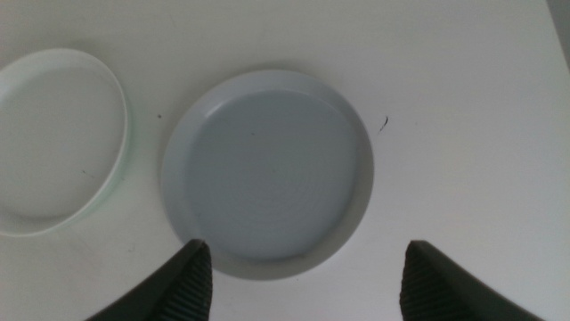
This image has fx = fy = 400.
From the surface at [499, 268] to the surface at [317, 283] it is 0.135 meters.
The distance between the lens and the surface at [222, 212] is 0.348 meters.
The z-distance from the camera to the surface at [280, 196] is 0.343 meters.
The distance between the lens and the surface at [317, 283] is 0.319 meters.
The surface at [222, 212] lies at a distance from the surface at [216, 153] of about 0.054 meters.
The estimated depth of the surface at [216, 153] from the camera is 0.364 meters.
